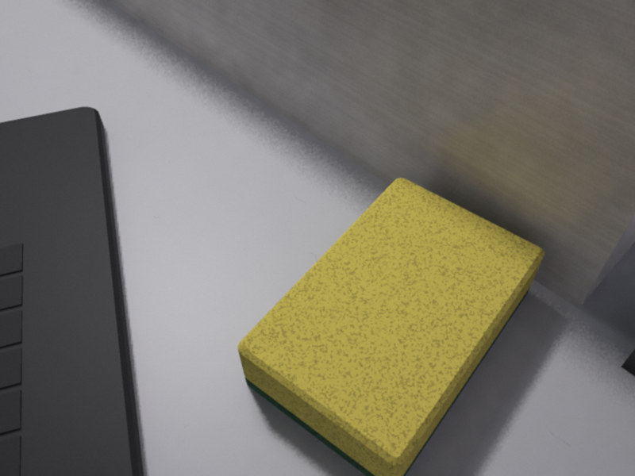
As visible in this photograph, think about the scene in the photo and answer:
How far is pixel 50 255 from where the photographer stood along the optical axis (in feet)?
0.91

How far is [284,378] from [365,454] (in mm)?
38

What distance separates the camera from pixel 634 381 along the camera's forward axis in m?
0.25

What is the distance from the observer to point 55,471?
21.7 cm

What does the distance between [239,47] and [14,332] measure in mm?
194

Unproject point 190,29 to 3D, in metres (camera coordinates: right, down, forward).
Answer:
(-0.079, -0.129, 0.376)

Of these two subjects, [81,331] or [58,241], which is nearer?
[81,331]

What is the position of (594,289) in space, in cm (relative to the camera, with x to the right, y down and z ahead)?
(12.6, 2.3, 27.5)

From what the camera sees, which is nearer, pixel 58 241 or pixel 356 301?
pixel 356 301

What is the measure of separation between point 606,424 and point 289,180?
0.606 ft

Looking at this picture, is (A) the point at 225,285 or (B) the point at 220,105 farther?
(B) the point at 220,105

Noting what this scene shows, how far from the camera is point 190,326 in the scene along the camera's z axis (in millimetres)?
267

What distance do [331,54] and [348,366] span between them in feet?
0.50

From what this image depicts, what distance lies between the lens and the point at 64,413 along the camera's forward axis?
0.755 feet

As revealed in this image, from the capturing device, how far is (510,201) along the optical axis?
26.1 cm

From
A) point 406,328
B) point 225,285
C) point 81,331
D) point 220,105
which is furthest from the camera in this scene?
point 220,105

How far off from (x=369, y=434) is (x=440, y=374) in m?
0.03

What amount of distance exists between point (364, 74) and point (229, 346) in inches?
5.42

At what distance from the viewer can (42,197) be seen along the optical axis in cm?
30.1

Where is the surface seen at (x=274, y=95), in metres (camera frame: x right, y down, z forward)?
(-0.025, -0.082, 0.349)

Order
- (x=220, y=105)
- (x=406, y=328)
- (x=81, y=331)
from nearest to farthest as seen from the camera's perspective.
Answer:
(x=406, y=328) < (x=81, y=331) < (x=220, y=105)

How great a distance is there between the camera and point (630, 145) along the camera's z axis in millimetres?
204

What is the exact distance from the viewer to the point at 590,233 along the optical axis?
239mm
